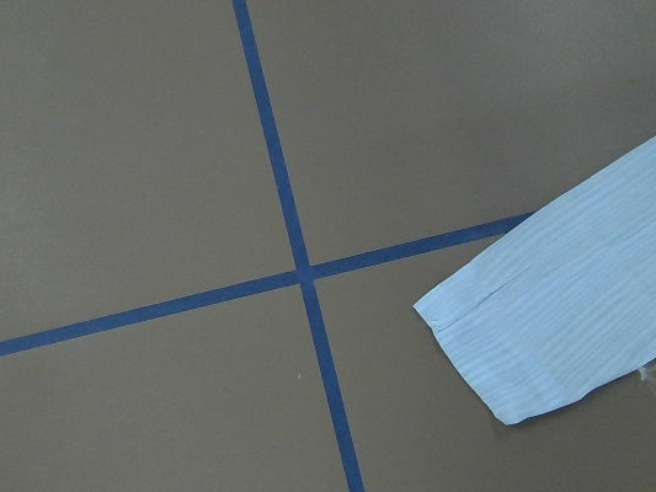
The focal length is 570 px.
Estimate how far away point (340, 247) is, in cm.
39.8
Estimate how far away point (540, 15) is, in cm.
41.3
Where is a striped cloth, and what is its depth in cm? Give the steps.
Position in the image: (584, 292)
Opposite edges: (551, 203), (652, 359)
Apparent size = sqrt((652 - 551)^2 + (359 - 203)^2) = 186 px
Actual size: about 12.2 cm
Distance = focal length * actual size / apparent size = 570 * 12.2 / 186 = 37.4 cm
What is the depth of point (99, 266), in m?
0.41
